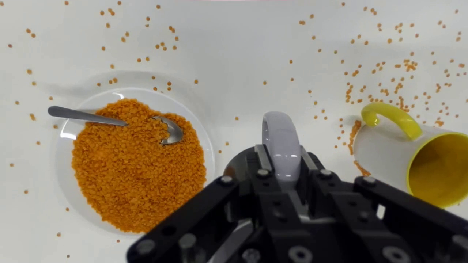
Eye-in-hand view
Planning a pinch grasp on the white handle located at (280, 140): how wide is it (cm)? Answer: Close to 1.9 cm.
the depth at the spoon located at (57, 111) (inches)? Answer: The camera is 10.8 in from the spoon located at (57, 111).
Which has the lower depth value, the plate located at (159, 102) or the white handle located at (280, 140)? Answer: The white handle is closer to the camera.
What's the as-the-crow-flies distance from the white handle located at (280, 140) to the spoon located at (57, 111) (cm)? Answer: Looks like 25.3 cm.
